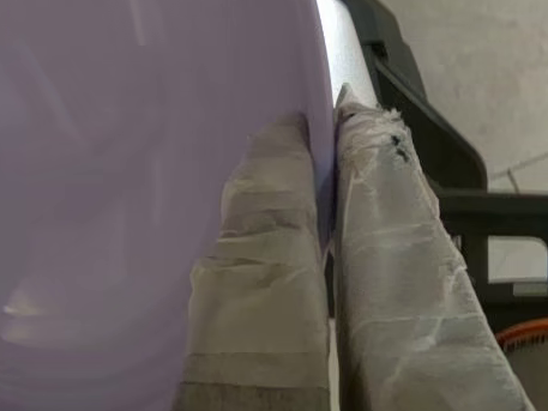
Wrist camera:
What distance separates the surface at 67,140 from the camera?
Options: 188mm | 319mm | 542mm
188mm
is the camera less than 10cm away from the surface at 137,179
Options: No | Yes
No
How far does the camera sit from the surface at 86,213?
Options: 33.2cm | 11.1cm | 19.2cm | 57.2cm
19.2cm
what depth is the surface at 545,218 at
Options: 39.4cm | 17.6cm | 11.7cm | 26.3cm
26.3cm
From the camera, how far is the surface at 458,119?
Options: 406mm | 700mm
700mm
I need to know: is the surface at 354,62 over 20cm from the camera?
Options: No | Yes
Yes
